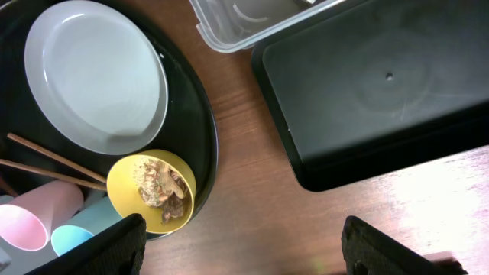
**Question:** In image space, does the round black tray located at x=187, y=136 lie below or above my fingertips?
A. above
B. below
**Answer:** A

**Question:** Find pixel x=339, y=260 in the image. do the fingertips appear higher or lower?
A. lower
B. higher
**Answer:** B

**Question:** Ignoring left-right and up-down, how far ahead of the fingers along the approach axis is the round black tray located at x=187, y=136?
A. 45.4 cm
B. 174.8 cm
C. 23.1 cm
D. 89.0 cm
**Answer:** C

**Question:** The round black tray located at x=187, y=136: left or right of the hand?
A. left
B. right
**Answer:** A

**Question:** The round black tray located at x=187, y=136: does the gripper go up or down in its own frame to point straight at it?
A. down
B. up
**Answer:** A

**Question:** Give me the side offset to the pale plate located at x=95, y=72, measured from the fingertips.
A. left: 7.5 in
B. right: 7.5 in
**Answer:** A

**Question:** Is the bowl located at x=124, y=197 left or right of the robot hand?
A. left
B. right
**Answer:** A

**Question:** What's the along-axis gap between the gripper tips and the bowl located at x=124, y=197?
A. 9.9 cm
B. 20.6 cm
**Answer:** B

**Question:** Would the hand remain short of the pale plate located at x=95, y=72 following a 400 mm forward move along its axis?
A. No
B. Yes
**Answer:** A

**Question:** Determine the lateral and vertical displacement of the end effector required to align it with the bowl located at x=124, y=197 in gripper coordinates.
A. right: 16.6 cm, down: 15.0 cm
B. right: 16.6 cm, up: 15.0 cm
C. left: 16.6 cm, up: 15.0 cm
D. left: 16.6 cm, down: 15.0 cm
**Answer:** D

